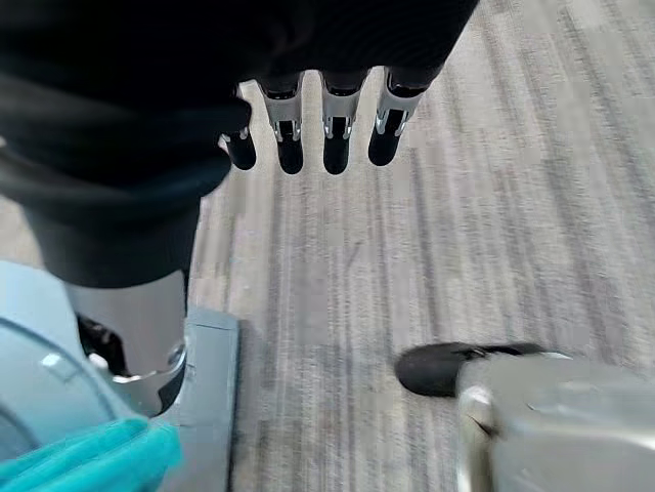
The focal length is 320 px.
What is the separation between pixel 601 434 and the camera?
0.659ft

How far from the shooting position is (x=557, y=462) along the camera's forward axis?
0.681ft

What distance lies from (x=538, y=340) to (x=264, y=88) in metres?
0.477

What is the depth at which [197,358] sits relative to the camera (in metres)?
0.505

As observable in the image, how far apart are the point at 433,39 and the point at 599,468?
0.882ft

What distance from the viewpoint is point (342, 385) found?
1.674 ft

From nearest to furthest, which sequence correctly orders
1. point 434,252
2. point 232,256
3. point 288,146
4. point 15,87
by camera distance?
point 15,87, point 288,146, point 434,252, point 232,256

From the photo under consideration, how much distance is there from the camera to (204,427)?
1.634 feet

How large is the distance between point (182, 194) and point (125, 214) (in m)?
0.011

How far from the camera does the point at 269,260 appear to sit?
63.8cm

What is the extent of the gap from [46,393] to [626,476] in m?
0.487

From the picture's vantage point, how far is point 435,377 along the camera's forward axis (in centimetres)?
44.0

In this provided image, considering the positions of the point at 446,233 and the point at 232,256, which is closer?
the point at 446,233

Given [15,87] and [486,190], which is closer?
[15,87]

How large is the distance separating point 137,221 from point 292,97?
101mm

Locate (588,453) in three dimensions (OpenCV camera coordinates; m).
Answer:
(0.175, 0.121, 0.202)

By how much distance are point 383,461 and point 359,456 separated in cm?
3.4

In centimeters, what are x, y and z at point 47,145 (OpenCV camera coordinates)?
(-4.0, -1.7, 4.8)

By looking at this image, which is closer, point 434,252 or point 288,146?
point 288,146

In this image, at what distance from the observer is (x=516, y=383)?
0.778ft

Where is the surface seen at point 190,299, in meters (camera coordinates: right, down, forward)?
(-0.268, 0.084, 0.715)

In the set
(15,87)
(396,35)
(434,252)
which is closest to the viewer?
(15,87)

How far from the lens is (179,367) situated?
0.099m
